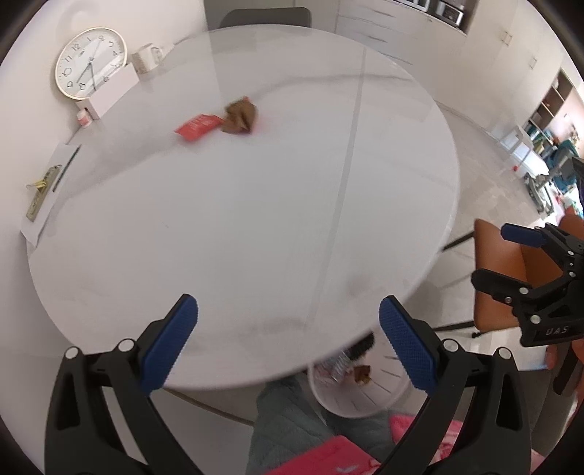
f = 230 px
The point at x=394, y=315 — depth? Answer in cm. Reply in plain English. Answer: The camera is separated from the point at x=394, y=315 by 9.3 cm.
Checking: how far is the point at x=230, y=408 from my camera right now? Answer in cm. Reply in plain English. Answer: From the lens, the point at x=230, y=408 is about 77.7 cm away.
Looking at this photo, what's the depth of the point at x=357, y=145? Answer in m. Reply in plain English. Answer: The depth of the point at x=357, y=145 is 0.347 m.
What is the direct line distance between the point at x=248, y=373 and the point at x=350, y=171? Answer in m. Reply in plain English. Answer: Straight-line distance, the point at x=248, y=373 to the point at x=350, y=171: 0.310 m.
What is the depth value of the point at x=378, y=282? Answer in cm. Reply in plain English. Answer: The depth of the point at x=378, y=282 is 26.0 cm.
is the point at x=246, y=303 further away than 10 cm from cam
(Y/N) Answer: Y
